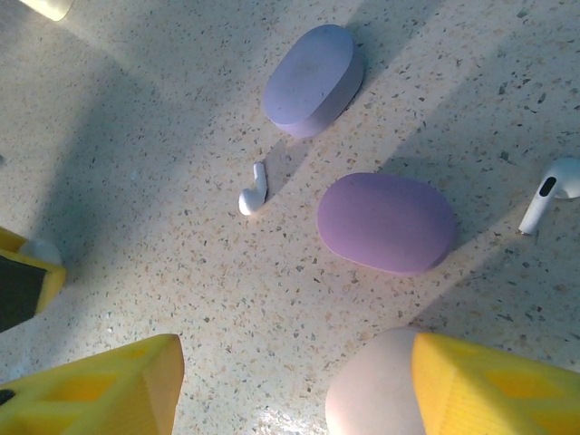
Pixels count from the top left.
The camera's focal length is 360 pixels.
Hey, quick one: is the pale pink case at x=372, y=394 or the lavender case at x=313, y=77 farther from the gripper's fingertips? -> the lavender case
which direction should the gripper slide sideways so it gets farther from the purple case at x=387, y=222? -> left
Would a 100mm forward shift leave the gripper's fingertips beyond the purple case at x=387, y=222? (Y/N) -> Y
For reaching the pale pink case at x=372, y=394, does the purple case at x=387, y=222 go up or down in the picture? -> down
